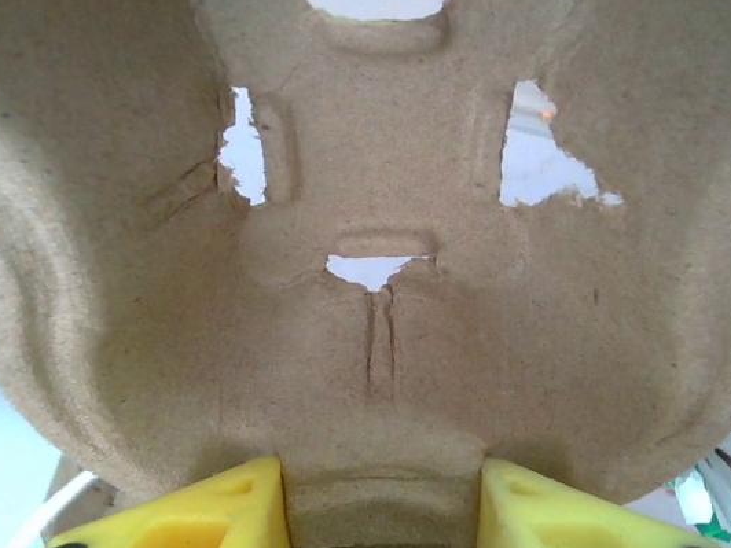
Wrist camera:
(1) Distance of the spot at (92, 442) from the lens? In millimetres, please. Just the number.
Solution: 83
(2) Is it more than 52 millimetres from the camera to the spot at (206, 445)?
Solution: yep
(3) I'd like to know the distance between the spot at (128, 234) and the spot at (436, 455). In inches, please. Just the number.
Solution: 2.3
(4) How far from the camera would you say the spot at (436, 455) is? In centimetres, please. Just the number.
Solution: 8.7
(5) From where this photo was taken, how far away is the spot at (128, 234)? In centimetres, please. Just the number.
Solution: 8.2
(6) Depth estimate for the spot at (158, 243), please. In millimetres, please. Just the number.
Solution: 88
